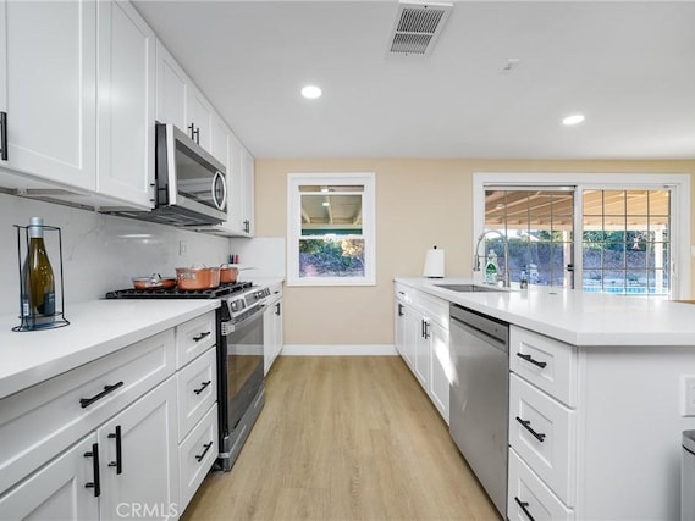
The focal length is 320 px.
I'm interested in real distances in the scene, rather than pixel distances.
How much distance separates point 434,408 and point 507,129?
8.54ft

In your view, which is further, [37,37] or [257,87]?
[257,87]

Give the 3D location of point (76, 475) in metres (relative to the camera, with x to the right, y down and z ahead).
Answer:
(-0.67, 0.53, 0.78)

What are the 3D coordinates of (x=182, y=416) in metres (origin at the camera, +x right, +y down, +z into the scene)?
(-0.68, 0.65, 1.31)

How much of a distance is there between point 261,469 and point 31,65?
6.47 feet

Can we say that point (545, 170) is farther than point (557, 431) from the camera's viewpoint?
Yes

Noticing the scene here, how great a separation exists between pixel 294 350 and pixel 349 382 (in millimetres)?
1086

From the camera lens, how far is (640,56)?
6.27ft

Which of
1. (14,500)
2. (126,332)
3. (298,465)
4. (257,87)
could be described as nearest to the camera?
(14,500)

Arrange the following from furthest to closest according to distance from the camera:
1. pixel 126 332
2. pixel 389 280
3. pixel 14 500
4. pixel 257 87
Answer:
pixel 389 280 > pixel 257 87 > pixel 126 332 > pixel 14 500

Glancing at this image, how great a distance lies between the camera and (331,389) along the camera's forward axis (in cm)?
274

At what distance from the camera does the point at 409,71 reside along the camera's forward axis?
206 centimetres

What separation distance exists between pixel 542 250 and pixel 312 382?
3257mm

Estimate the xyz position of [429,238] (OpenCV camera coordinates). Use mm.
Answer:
(1017, -270, 3894)

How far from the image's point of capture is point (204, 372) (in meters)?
1.53

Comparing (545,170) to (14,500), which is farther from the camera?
(545,170)

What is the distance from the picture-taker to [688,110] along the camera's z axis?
2623 millimetres

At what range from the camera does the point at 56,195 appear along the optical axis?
1.33 meters

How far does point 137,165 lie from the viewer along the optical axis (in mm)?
1566

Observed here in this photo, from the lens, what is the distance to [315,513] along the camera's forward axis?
56.0 inches

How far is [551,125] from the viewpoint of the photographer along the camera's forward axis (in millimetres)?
2887

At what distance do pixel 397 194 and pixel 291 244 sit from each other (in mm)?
1444

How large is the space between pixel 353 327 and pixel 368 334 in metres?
0.20
